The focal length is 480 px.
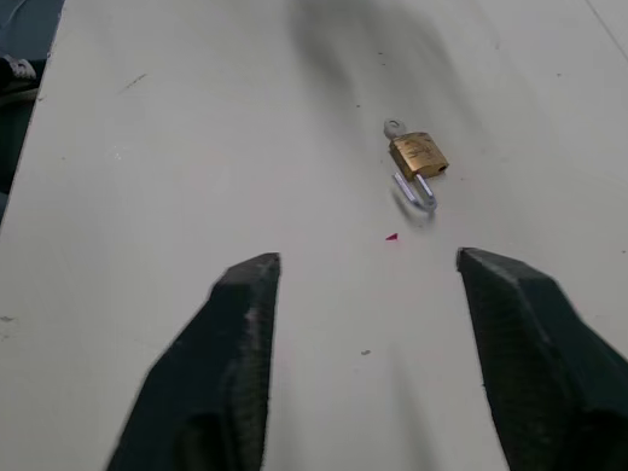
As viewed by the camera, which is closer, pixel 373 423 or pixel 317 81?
pixel 373 423

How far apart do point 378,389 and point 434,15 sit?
0.798 ft

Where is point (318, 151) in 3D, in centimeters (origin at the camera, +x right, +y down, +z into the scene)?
(0.3, -4.2, 23.7)

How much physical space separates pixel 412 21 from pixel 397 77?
0.054 m

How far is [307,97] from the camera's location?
255 millimetres

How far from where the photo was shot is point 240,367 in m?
0.067

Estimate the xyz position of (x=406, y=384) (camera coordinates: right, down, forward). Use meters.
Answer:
(0.035, 0.056, 0.179)

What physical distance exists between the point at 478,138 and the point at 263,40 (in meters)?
0.133

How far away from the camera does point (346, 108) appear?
0.836 ft

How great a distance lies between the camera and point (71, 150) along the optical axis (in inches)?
8.81

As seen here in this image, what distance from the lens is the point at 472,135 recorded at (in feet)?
0.848

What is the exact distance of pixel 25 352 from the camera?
0.178m

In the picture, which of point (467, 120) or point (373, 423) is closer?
point (373, 423)

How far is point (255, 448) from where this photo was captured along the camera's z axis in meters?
0.077

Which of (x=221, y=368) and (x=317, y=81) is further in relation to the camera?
(x=317, y=81)

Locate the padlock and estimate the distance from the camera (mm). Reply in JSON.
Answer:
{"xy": [417, 157], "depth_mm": 228}

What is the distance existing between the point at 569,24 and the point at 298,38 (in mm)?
197

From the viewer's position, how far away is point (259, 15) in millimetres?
279
